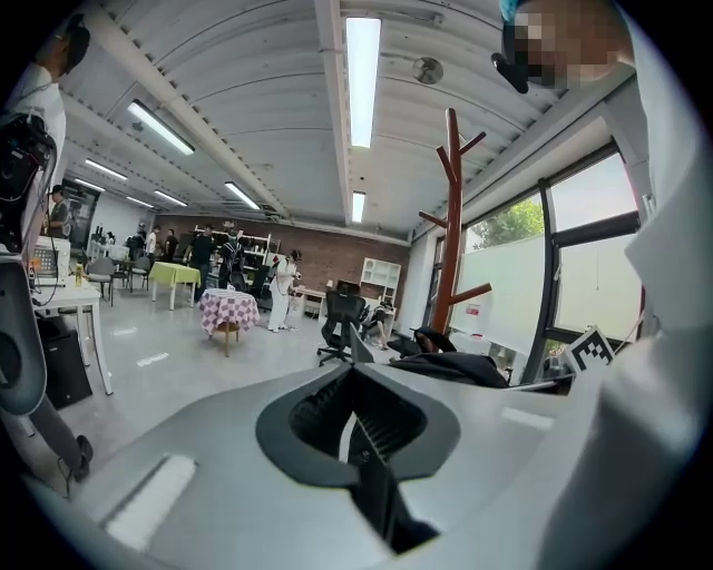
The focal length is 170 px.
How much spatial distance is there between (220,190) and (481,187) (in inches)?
224.21

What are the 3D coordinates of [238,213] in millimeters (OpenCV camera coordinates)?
(-3567, -2180, 4496)

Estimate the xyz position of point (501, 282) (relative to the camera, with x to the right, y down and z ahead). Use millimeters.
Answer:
(2102, 1, 1903)

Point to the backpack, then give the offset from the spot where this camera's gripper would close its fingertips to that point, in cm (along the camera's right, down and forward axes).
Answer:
(459, 365), offset (14.6, 6.7, 9.3)

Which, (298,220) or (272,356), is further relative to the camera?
(298,220)

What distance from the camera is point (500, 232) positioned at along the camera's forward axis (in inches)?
78.04

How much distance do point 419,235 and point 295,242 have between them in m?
3.518

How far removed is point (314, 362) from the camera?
2143 millimetres

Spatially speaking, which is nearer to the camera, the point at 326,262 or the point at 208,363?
the point at 208,363

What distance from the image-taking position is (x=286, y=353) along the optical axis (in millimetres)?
2217

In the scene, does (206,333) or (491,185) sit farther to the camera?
(206,333)

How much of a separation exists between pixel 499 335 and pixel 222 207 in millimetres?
7222

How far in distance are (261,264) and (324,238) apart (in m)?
1.942

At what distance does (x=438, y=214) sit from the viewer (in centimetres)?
316.9

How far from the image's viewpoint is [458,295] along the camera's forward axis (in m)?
0.319

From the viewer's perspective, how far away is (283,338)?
269.6 cm

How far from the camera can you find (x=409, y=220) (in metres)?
3.979

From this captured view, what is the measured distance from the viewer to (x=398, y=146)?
1768mm
